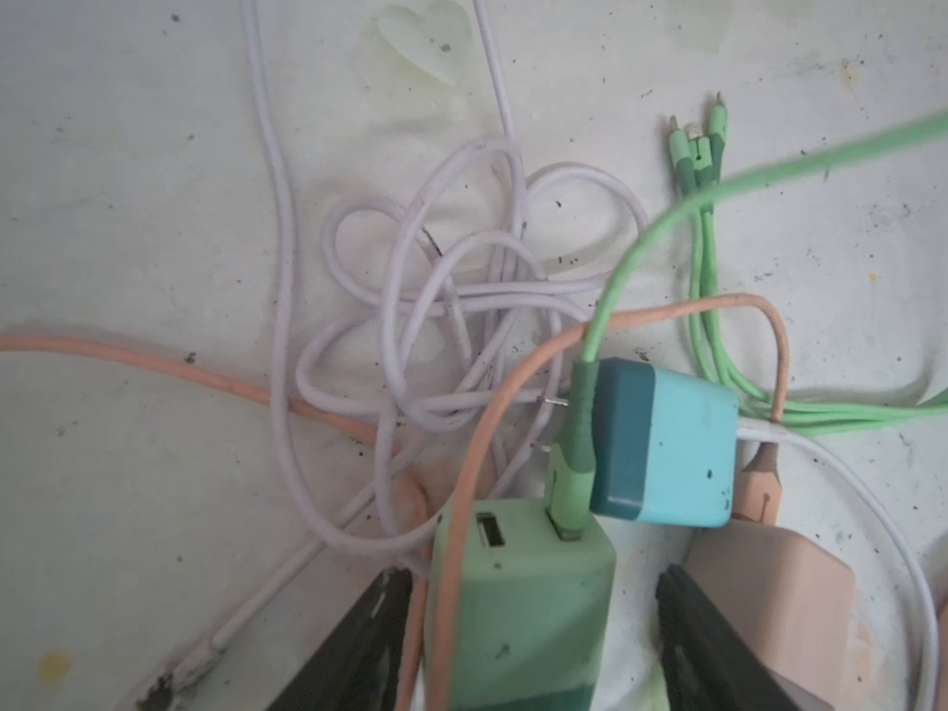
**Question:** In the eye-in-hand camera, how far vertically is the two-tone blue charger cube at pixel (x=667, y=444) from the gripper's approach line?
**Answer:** Target offset 1.0 centimeters up.

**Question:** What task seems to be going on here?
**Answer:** Handling chargers and tangled cables

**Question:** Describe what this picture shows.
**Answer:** Dark gripper fingers are around a green charger block on a stained whitish surface, with blue and pinkish blocks nearby and lilac, orange and green cables lying around.

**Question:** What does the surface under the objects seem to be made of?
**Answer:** It's hard to be sure, but it looks like a hard surface with worn, stained white paint.

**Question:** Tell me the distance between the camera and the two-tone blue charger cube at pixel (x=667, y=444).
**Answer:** About 12.3 centimeters.

